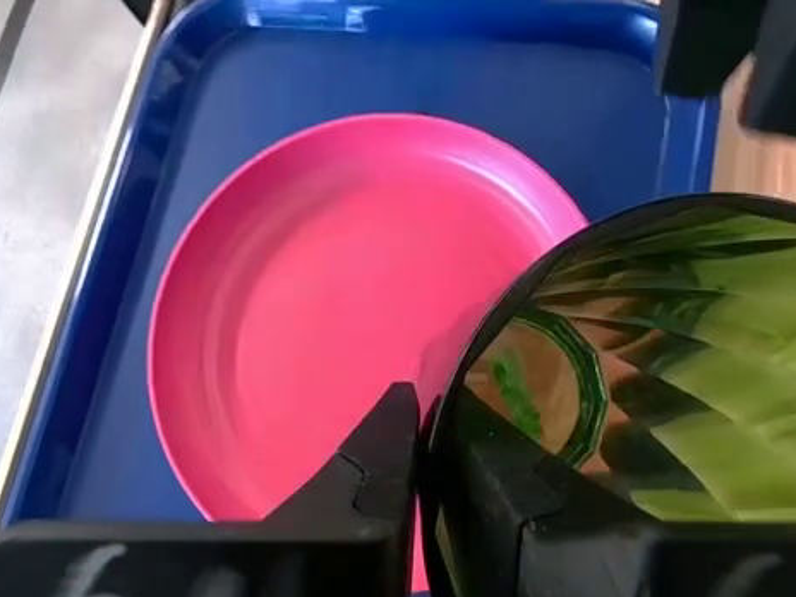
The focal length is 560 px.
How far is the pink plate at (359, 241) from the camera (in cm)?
30.1
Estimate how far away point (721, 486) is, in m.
0.12
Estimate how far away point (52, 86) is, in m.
1.55
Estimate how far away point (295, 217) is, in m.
0.34
